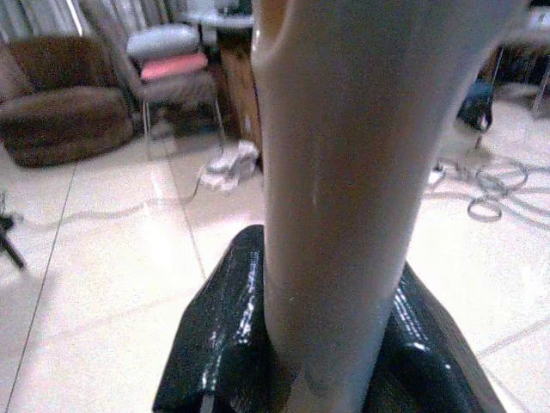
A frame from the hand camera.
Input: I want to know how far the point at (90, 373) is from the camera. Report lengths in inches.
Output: Maybe 33.8 in.
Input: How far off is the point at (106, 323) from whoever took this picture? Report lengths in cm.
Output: 97.8 cm or so.
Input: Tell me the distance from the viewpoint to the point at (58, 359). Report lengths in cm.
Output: Roughly 90.0 cm.
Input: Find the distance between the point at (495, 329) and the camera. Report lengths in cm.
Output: That's 85.7 cm.
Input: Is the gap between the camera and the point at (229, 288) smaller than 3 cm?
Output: No.
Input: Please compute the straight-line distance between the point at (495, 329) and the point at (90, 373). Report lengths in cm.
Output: Somewhere around 101.0 cm.
